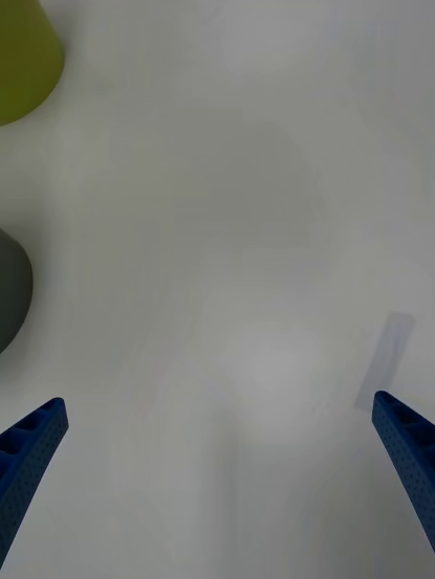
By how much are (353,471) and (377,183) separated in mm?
247

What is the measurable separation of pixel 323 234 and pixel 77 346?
25.0 centimetres

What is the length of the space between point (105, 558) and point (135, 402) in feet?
0.394

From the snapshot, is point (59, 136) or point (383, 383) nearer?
point (383, 383)

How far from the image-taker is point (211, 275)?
380mm

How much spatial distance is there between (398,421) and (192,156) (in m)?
0.352

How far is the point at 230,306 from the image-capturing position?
0.367 m

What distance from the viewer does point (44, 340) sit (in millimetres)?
399

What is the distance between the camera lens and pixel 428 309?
0.328 metres

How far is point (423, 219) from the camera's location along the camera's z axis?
353 millimetres

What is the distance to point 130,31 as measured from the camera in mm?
501

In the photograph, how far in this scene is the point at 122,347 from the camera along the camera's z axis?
0.378 metres

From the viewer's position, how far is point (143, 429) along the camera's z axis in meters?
0.349

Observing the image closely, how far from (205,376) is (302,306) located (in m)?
0.102

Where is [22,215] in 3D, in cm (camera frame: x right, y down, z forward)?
(-21.2, -8.1, 44.9)

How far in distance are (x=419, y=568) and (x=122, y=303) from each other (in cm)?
31.0

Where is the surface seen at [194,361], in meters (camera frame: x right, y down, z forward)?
(-0.020, 0.063, 0.358)

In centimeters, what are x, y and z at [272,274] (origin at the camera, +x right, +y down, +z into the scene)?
(4.9, -1.3, 36.8)

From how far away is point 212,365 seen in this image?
0.353m

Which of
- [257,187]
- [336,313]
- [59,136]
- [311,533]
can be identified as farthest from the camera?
[59,136]

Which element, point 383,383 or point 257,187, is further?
point 257,187

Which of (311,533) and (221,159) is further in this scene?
(221,159)

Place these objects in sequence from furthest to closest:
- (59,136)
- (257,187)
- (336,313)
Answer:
(59,136) > (257,187) > (336,313)
